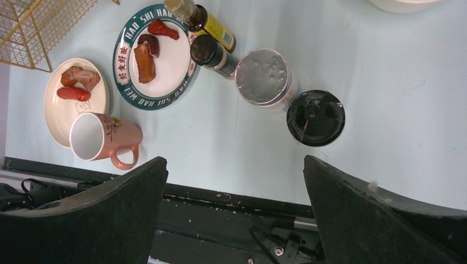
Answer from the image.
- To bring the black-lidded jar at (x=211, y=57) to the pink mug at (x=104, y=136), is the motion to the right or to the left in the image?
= left
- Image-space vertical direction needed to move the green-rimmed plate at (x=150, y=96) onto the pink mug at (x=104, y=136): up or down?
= down
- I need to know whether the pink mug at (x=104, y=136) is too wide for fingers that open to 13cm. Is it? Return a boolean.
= False
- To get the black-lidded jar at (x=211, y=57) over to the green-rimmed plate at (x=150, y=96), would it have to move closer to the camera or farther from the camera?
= farther
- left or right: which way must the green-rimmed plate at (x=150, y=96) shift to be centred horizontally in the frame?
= right
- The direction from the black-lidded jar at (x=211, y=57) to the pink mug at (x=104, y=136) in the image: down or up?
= down
